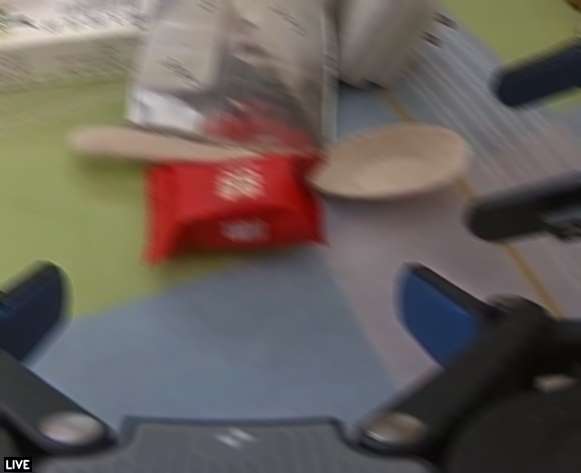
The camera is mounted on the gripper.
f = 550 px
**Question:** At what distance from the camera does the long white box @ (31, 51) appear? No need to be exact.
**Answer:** Roughly 21 cm.

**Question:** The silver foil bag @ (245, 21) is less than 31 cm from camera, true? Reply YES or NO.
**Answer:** YES.

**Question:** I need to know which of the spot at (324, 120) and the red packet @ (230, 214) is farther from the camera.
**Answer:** The spot at (324, 120).

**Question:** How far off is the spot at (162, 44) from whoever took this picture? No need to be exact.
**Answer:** Roughly 20 cm.

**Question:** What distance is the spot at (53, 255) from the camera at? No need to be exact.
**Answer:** Roughly 19 cm.

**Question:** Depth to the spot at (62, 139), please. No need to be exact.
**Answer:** Roughly 21 cm.

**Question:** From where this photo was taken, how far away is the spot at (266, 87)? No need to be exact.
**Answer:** Roughly 21 cm.

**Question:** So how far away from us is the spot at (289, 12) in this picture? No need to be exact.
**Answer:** Roughly 21 cm.

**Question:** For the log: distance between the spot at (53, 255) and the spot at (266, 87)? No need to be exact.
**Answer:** Roughly 10 cm.

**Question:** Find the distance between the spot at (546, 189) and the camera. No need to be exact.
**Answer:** Roughly 15 cm.

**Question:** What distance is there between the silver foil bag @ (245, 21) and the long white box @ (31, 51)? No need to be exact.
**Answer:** Roughly 10 cm.

